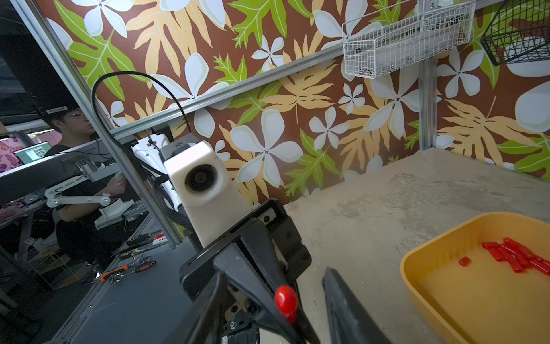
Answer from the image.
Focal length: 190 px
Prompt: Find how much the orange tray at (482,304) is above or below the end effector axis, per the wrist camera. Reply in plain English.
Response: The gripper-frame vertical offset from the gripper line to the orange tray at (482,304) comes out to 21.8cm down.

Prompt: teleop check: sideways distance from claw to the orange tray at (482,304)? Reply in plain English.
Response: Compared with the fingertips, the orange tray at (482,304) sits off to the side by 32.3cm right.

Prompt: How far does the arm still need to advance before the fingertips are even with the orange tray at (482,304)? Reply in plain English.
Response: The remaining forward travel before the fingers are even with the orange tray at (482,304) is 12.3cm.

